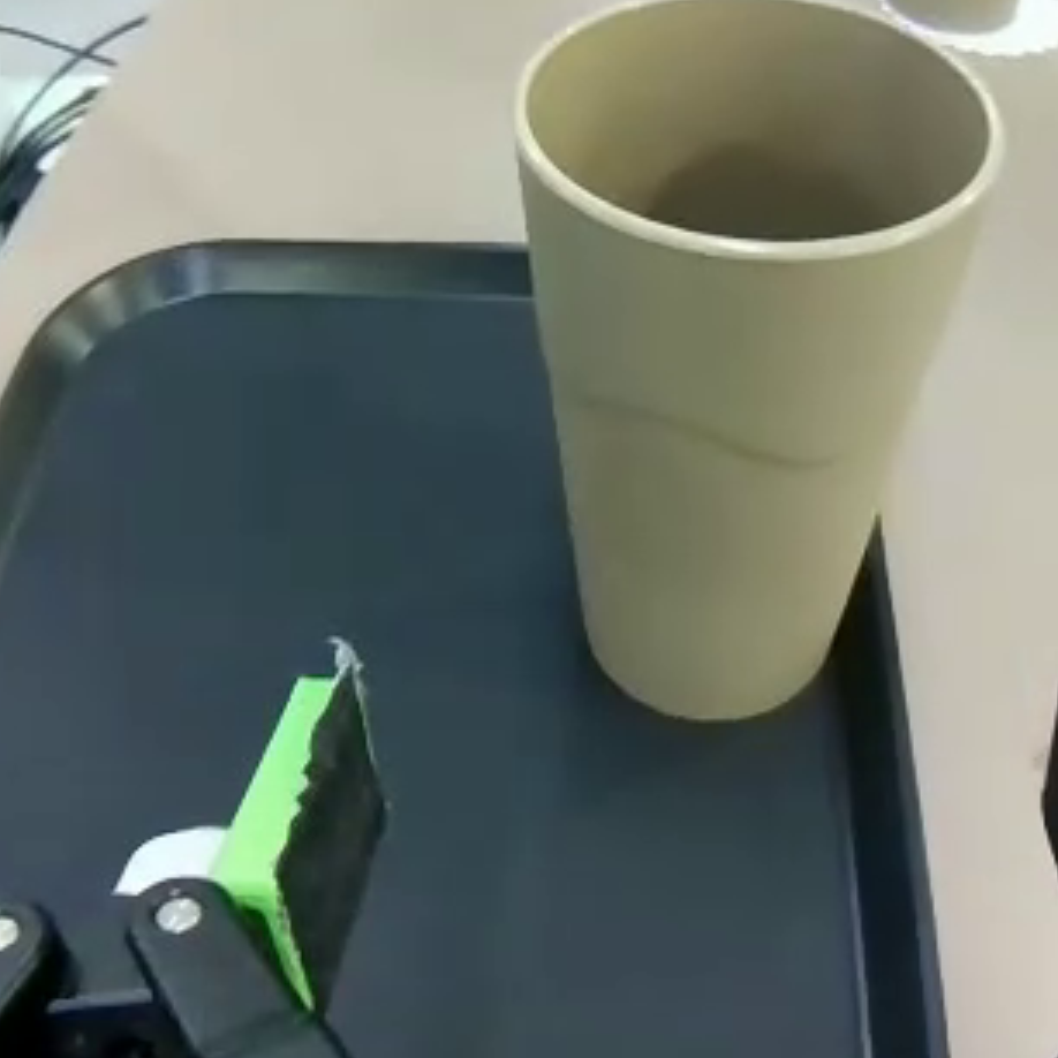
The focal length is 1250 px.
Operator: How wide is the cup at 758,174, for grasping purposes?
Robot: 2.8 inches
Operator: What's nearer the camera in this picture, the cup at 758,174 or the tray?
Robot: The cup
